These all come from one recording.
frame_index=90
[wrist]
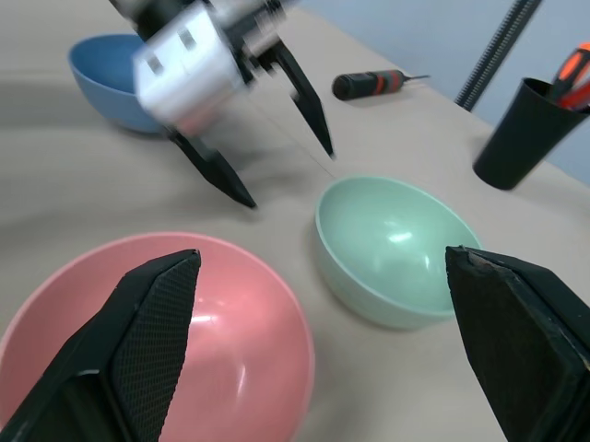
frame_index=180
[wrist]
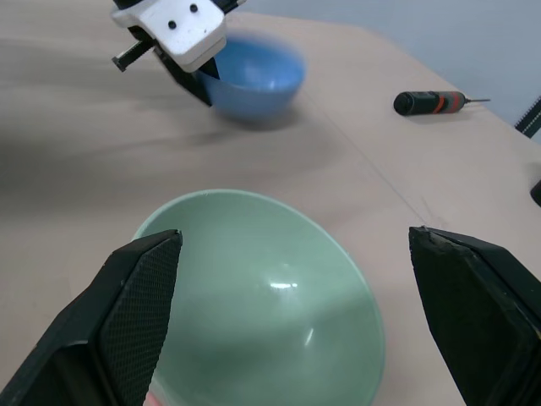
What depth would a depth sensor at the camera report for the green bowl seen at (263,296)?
The green bowl seen at (263,296) lies at roughly 0.232 meters from the camera.
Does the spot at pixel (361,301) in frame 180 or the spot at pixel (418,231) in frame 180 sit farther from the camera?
Comparing the spot at pixel (361,301) in frame 180 with the spot at pixel (418,231) in frame 180, the object at greater depth is the spot at pixel (361,301) in frame 180.
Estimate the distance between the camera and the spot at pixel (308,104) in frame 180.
Measured from the camera, the spot at pixel (308,104) in frame 180 is 0.452 meters away.
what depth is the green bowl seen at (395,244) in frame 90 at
The depth at the green bowl seen at (395,244) in frame 90 is 0.325 meters.
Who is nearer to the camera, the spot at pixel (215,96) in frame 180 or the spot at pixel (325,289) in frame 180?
Comparing how far the spot at pixel (215,96) in frame 180 and the spot at pixel (325,289) in frame 180 are from the camera, the nearer is the spot at pixel (325,289) in frame 180.
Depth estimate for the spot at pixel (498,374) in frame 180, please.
The spot at pixel (498,374) in frame 180 sits 0.062 meters from the camera.
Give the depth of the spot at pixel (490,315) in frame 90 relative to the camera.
Measured from the camera, the spot at pixel (490,315) in frame 90 is 0.076 meters away.
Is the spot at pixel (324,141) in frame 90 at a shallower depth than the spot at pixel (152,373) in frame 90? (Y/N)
N
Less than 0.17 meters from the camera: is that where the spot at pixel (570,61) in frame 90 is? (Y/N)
N
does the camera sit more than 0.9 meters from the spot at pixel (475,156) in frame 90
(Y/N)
N
